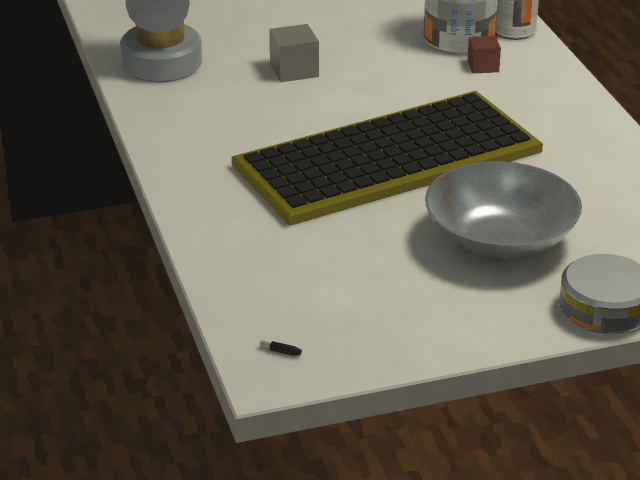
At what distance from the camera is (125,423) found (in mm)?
2907

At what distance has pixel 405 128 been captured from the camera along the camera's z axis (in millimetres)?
1815

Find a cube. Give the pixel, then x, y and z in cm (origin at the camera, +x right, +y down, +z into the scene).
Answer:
(484, 54), at (18.7, -21.1, 194.0)

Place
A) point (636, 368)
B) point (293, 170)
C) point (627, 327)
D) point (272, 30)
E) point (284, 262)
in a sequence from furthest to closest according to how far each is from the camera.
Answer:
point (636, 368) > point (272, 30) > point (293, 170) > point (284, 262) > point (627, 327)

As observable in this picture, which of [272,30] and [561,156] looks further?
[272,30]

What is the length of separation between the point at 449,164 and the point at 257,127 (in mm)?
225

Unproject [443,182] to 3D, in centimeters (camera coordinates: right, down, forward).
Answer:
(12.2, -5.7, 168.3)

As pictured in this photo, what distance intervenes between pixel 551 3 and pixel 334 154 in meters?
2.59

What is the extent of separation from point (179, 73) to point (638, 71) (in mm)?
2223

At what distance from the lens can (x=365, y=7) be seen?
2.09 metres

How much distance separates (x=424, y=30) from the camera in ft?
6.58

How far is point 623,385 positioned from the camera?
2993mm

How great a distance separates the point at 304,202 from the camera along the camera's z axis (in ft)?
5.56

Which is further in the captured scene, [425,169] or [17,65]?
[17,65]

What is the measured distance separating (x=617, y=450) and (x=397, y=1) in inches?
41.78

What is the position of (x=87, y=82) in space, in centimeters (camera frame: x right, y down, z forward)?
(-45.0, -30.5, 330.9)

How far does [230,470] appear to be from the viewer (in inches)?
110.54

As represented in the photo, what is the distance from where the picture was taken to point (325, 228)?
1685mm

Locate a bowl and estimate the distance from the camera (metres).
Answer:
(503, 209), 1.700 metres
